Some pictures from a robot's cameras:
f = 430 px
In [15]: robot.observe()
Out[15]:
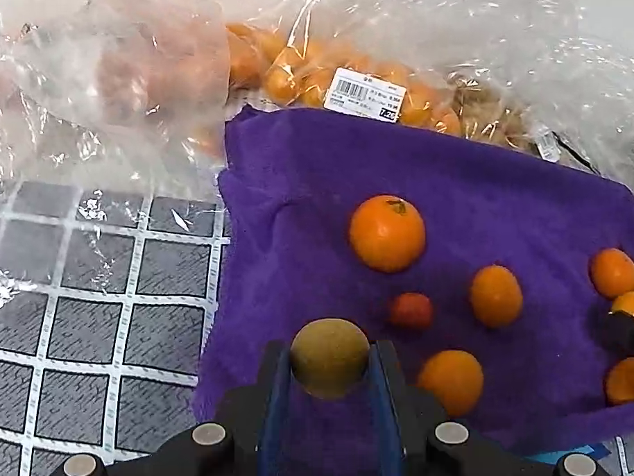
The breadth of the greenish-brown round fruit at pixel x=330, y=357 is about 0.9 inches.
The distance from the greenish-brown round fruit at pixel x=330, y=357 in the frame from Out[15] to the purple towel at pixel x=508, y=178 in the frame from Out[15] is 10.0 inches.
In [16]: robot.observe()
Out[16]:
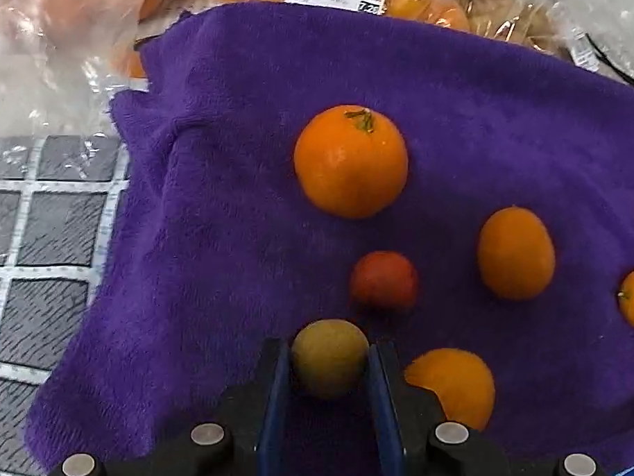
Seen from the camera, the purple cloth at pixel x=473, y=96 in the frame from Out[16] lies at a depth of 8.4 inches.
